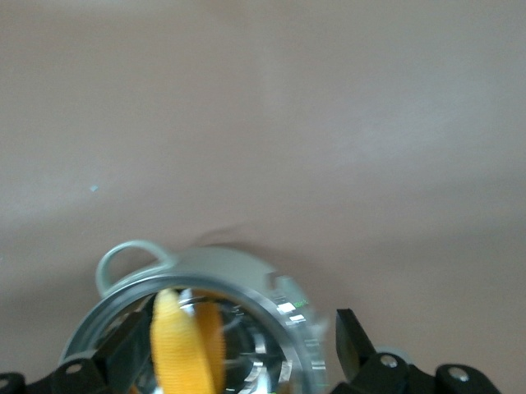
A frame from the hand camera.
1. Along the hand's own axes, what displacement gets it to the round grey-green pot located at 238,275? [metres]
Left by 0.013 metres, down by 0.028 metres and forward by 0.133 metres
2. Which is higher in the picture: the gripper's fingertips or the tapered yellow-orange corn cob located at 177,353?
The gripper's fingertips
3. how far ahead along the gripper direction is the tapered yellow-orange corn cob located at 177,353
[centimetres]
8.3 centimetres
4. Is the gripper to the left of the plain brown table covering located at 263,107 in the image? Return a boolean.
True
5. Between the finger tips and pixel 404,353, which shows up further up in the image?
The finger tips
